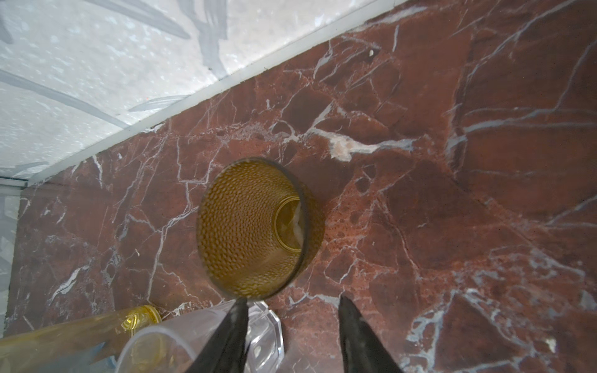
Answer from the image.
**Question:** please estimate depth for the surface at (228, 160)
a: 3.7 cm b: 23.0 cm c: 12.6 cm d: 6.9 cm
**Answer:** b

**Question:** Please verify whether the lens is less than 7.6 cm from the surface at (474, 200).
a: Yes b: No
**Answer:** b

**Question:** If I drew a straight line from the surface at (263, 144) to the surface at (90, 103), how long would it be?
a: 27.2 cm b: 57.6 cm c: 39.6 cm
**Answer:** a

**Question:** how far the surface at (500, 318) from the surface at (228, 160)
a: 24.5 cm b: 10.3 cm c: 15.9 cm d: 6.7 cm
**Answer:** a

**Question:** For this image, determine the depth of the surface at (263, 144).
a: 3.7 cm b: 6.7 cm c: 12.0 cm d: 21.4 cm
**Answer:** d

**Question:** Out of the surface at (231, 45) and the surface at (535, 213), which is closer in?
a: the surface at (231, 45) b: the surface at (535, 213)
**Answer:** b

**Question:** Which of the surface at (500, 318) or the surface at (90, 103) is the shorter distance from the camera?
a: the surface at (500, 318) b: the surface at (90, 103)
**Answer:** a

